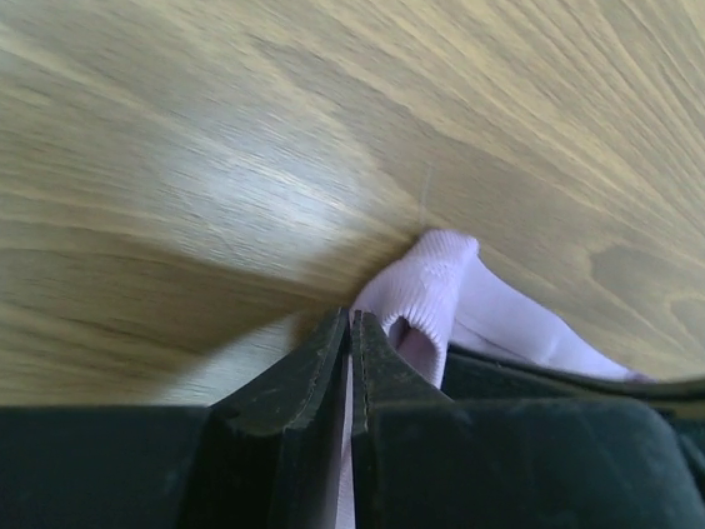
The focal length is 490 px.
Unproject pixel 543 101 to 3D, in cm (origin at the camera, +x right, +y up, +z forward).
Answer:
(7.6, 6.4, 19.0)

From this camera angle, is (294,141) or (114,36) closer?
(114,36)

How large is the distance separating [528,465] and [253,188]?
0.388 ft

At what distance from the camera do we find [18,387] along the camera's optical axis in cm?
11.9

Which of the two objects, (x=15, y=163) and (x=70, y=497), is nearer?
(x=70, y=497)

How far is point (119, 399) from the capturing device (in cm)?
13.3

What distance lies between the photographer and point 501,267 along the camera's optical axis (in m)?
0.20

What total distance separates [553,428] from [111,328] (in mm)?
121

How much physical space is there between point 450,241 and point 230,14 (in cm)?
10.0

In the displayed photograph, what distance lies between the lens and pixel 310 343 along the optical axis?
4.39 inches

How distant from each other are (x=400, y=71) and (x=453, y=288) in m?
0.07

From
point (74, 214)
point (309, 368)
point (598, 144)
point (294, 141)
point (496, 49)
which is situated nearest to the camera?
point (309, 368)

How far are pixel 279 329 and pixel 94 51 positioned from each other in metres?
0.09

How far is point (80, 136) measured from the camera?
0.11 m

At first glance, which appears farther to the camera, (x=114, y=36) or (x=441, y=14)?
(x=441, y=14)

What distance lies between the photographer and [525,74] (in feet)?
0.60

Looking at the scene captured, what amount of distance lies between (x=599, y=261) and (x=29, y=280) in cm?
23.7

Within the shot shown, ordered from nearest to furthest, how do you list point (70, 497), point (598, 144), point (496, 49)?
1. point (70, 497)
2. point (496, 49)
3. point (598, 144)

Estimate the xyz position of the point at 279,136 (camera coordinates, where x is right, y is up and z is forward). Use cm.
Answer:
(-2.0, 3.6, 13.7)

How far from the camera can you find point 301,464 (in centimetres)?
6.4

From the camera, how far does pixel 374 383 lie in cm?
8.7

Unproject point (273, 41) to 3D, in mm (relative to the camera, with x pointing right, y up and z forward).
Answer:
(-21, 59, 130)

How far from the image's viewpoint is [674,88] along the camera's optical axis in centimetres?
23.9
